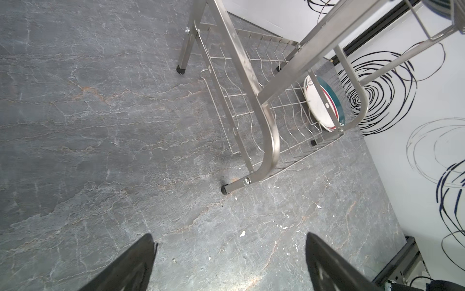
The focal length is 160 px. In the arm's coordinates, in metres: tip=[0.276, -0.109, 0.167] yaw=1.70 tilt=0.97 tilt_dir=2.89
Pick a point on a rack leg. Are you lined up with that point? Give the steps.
Rack leg: at (197, 10)
Going straight down, the gripper lands at: (173, 231)
Gap right in the image ≈ -0.024 m, ignoring height (the point only appears right of the landing spot because of the viewpoint)
Gap up in the image ≈ 0.255 m
Image right, in the arm's axes = (cos(yaw), sin(yaw)) = (cos(1.70), sin(1.70)) = (-0.129, 0.992)
Image up, in the arm's axes = (-sin(yaw), cos(yaw)) = (-0.992, -0.129)
Move = gap right * image right + gap up * image up = -0.024 * (-0.129, 0.992) + 0.255 * (-0.992, -0.129) = (-0.250, -0.057) m
Goal = tip + move = (0.276, -0.109) + (-0.250, -0.057) = (0.026, -0.166) m
Length of the move = sqrt((-0.250)^2 + (-0.057)^2) = 0.256 m
Lined up (within 0.02 m)? 0.256 >= 0.02, so no
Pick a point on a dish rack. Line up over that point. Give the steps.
Dish rack: at (275, 130)
Going straight down, the gripper lands at: (173, 231)
Gap right in the image ≈ 0.060 m
Gap up in the image ≈ 0.090 m
Image right, in the arm's axes = (cos(yaw), sin(yaw)) = (cos(1.70), sin(1.70)) = (-0.129, 0.992)
Image up, in the arm's axes = (-sin(yaw), cos(yaw)) = (-0.992, -0.129)
Move = gap right * image right + gap up * image up = 0.060 * (-0.129, 0.992) + 0.090 * (-0.992, -0.129) = (-0.097, 0.048) m
Goal = tip + move = (0.276, -0.109) + (-0.097, 0.048) = (0.179, -0.061) m
Length of the move = sqrt((-0.097)^2 + 0.048^2) = 0.108 m
Lined up to begin with (within 0.02 m)? 0.108 >= 0.02, so no
